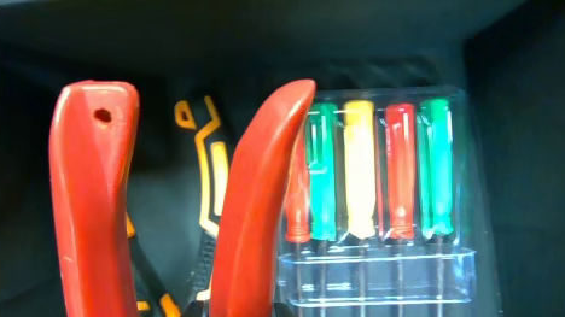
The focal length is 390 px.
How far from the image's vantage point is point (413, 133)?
160mm

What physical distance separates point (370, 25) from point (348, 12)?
0.015 m

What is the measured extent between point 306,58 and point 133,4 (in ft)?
0.251

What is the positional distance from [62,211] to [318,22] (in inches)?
3.58

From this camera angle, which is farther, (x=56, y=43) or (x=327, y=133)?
(x=327, y=133)

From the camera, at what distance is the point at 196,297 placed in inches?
6.14

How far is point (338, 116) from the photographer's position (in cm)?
15.9

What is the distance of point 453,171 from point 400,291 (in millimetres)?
52

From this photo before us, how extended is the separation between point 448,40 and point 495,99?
2.8cm

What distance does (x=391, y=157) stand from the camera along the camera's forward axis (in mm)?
159

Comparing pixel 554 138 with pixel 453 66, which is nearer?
pixel 554 138

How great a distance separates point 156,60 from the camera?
135 mm

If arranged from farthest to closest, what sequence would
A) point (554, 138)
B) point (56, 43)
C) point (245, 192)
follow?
1. point (554, 138)
2. point (56, 43)
3. point (245, 192)

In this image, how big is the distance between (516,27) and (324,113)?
0.226ft

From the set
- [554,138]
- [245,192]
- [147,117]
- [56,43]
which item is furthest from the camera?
[147,117]

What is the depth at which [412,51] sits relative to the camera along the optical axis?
6.40 inches

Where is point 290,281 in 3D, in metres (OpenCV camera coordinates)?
(0.003, 0.050, 0.157)

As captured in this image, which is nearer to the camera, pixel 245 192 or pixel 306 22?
pixel 245 192

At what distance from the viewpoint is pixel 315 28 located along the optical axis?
129mm

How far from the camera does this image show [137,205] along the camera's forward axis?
15.7cm

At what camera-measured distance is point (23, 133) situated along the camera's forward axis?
125 millimetres

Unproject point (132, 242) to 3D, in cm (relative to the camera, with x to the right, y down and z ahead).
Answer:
(-6.2, 3.5, 15.5)

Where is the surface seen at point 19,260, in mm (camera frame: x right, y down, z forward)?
(-83, 32, 114)
